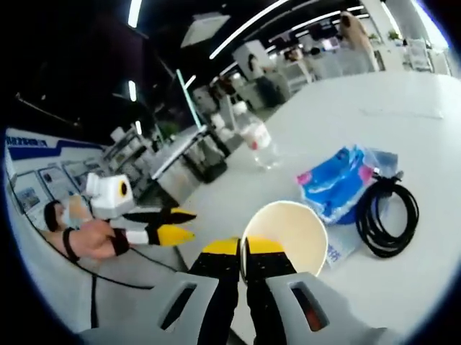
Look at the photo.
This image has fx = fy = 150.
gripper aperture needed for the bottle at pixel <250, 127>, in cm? 5.6 cm.
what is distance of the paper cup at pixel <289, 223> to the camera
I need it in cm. 11.7 cm.
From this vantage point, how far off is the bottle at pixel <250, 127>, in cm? 32.1 cm.
